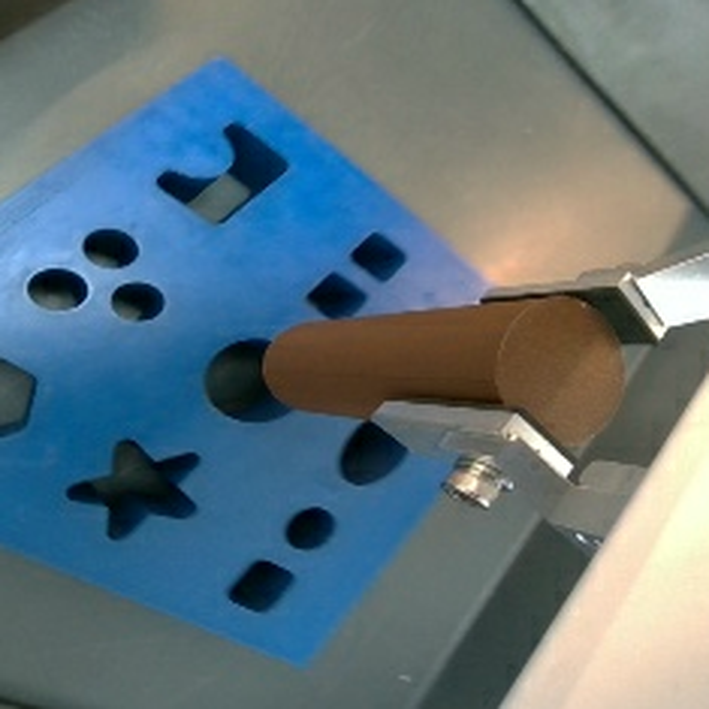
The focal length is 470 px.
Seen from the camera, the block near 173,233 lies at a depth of 0.22 m.
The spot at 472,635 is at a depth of 0.34 m.
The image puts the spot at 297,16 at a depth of 0.30 m.
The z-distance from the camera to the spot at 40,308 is 0.20 m.
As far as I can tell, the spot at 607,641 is 0.07 m from the camera.
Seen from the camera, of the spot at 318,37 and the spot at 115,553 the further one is the spot at 318,37.
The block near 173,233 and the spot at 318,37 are 0.18 m apart.
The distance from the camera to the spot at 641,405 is 0.40 m.
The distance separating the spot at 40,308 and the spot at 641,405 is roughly 0.35 m.
